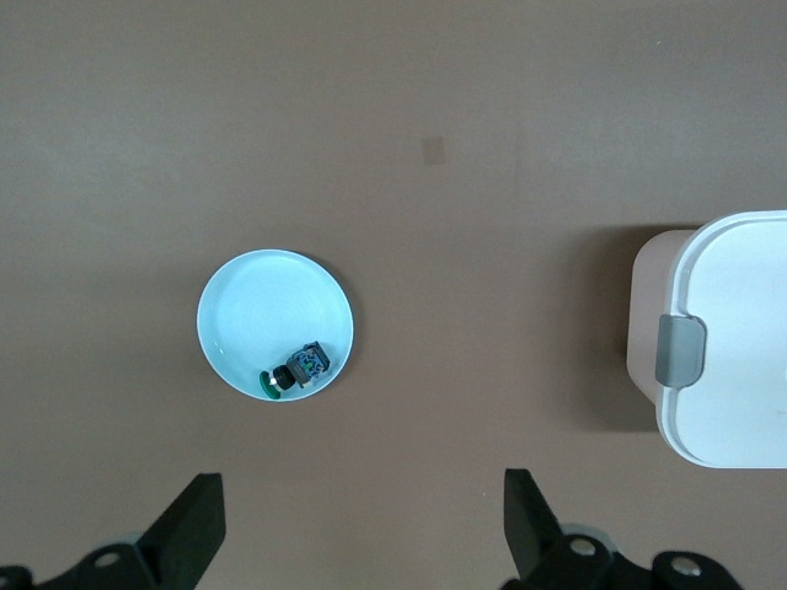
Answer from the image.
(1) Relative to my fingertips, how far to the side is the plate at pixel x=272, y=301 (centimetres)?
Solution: Left 13.9 cm
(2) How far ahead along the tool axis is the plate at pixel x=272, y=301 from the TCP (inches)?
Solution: 15.9 in
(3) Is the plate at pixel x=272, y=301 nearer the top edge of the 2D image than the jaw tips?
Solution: Yes
